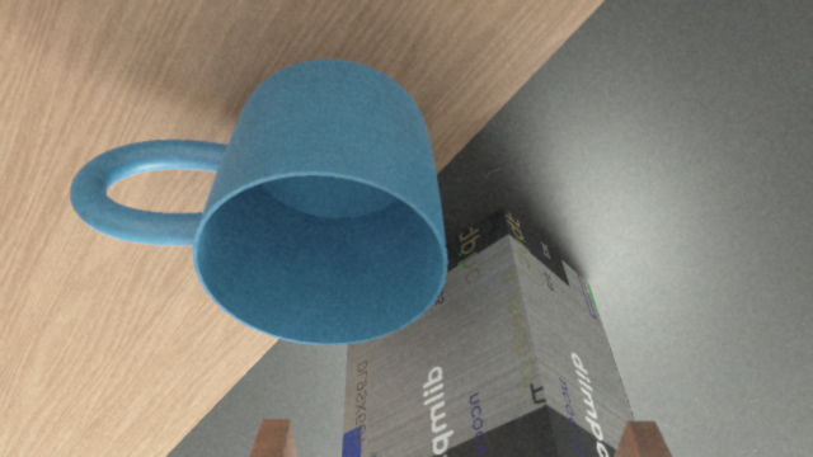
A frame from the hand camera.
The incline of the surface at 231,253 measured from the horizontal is 89 degrees.
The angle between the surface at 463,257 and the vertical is 0 degrees.
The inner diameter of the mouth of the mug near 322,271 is 7.1cm.
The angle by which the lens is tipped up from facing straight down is 43 degrees.
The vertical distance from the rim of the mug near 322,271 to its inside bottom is 6.0cm.
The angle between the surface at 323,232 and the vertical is 4 degrees.
